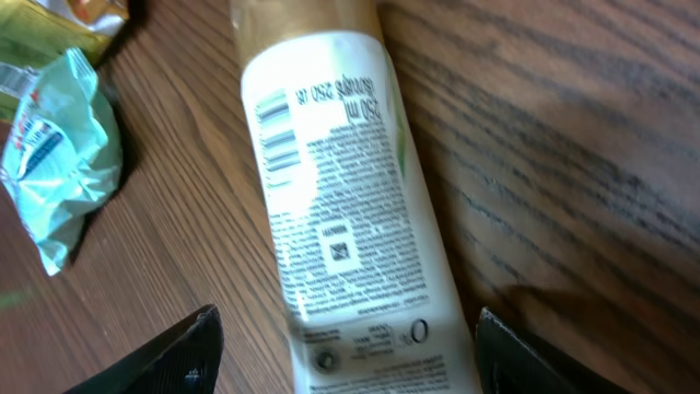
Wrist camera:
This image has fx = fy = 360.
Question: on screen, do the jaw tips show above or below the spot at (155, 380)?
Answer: above

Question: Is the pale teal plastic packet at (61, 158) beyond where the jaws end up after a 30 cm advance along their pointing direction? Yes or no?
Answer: no

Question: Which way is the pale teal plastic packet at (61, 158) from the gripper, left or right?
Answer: left

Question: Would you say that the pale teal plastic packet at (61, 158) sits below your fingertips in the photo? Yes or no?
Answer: no

